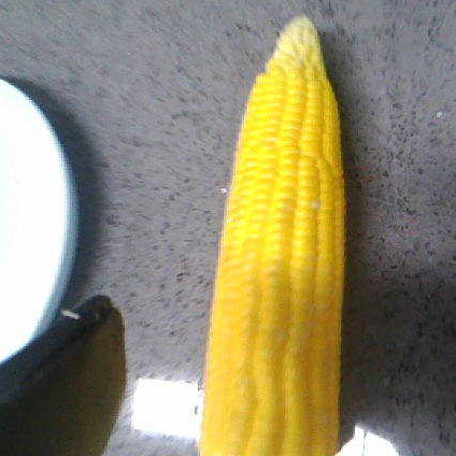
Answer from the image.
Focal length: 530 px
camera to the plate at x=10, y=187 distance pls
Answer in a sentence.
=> It's 0.270 m away.
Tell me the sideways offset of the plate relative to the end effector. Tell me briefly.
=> Roughly 0.145 m left.
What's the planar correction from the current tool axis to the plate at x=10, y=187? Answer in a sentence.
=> You'd move 0.145 m left and 0.025 m down.
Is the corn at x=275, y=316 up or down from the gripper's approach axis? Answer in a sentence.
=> Go down.
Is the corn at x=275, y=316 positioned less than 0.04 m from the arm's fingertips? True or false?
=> False
